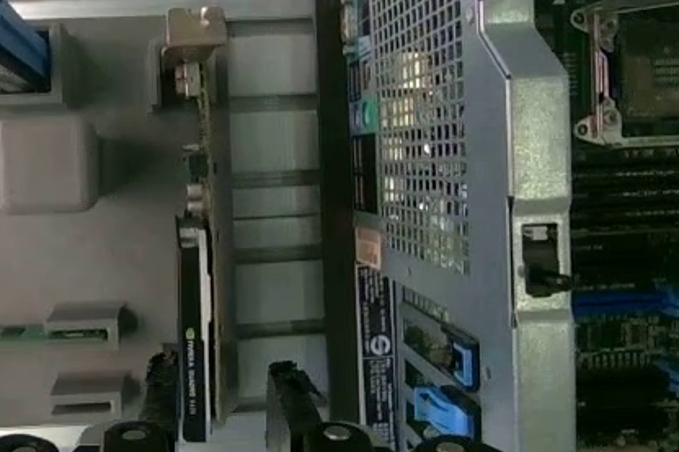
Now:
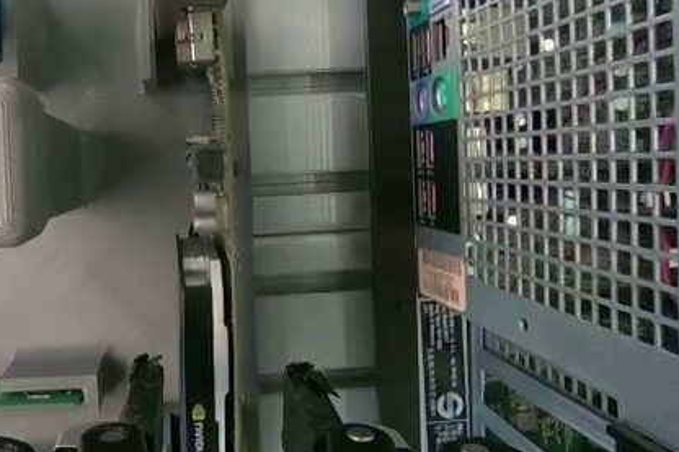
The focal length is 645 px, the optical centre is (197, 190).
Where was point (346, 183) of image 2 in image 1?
[305, 179]
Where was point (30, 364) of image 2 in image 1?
[66, 313]
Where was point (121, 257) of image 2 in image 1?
[134, 234]
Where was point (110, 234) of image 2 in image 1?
[126, 216]
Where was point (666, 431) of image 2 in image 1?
[465, 323]
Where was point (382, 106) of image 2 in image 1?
[329, 121]
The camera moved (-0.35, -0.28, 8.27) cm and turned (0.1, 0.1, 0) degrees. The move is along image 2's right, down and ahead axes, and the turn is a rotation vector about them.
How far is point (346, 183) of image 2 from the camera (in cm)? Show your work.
In image 1: (305, 179)
Lens distortion: small
With the camera's turn undone = (305, 179) rotated by (-0.1, -0.1, 0) degrees = (304, 180)
Shift in x = 304 - 346 = -42 px
Pixels from centre = 304 - 197 = 107 px
Depth = (focal length * move right - pixels from centre * move ahead) / shift = (645 * (-0.35) - 107 * 8.27) / (-42) = (-225.75 - 884.89) / (-42) = -1110.64 / (-42) = 26.4 cm
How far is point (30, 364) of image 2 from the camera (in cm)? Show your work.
In image 1: (66, 313)
Lens distortion: small
With the camera's turn undone = (66, 313) rotated by (-0.1, -0.1, 0) degrees = (65, 314)
Shift in y = 314 - 364 = -50 px
Pixels from centre = 314 - 190 = 124 px
Depth = (focal length * move down - pixels from centre * move ahead) / shift = (645 * (-0.28) - 124 * 8.27) / (-50) = (-180.6 - 1025.48) / (-50) = -1206.08 / (-50) = 24.1 cm
